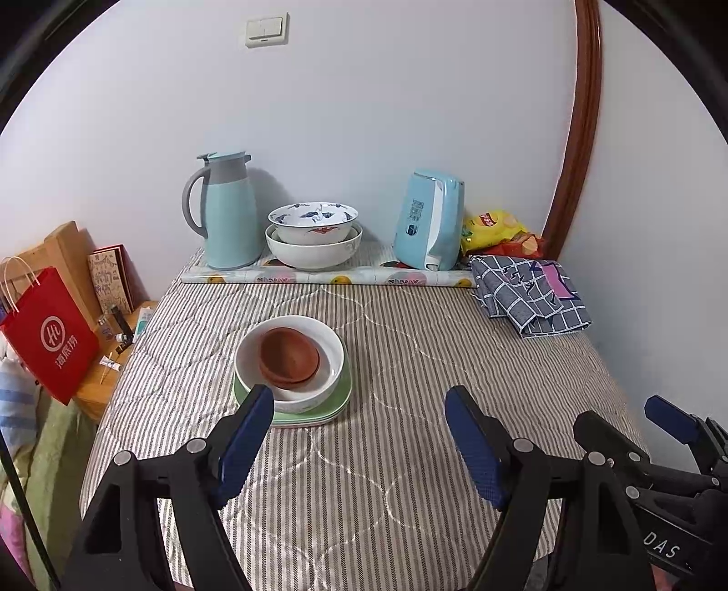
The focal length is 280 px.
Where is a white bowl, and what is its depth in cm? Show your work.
Pixel: (317, 257)
Edges: (269, 248), (359, 246)
Size in pixels = √((359 - 269)² + (248 - 246)²) = 90 px
True size ≈ 16.8 cm
Depth = focal length · true size / size in pixels = 280 · 16.8 / 90 = 52.3 cm
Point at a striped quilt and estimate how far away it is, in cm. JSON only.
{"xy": [365, 501], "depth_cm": 24.8}
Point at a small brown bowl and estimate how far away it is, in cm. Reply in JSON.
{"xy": [289, 358], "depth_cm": 31.8}
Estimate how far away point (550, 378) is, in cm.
38.9
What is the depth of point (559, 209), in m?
0.609
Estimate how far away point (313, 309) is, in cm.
46.9
